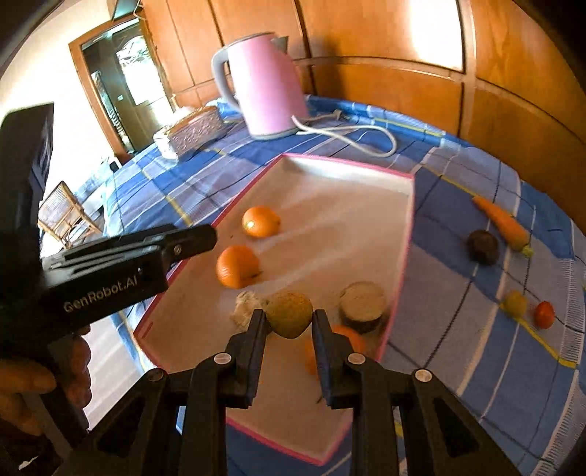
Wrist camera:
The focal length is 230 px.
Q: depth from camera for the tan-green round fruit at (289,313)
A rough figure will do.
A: about 0.11 metres
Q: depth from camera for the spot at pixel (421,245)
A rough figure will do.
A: about 0.20 metres
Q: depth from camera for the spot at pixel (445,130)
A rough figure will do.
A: about 0.32 metres
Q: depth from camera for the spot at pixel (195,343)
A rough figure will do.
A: about 0.18 metres
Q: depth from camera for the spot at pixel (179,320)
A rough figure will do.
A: about 0.19 metres
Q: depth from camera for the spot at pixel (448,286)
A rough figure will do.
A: about 0.17 metres
